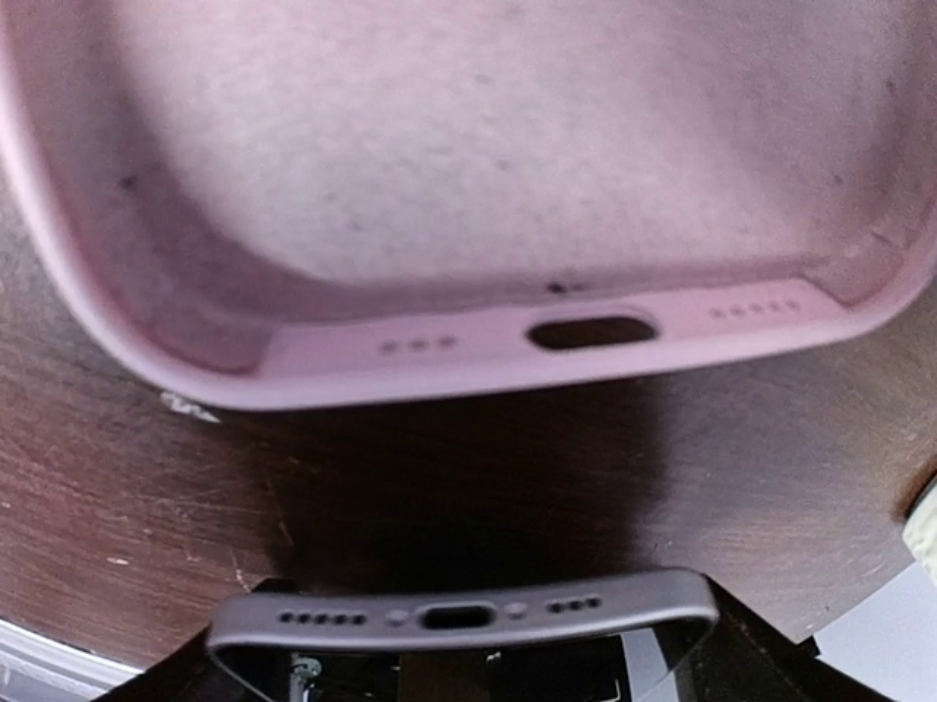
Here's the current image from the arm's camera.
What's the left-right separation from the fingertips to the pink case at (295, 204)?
1.9cm left
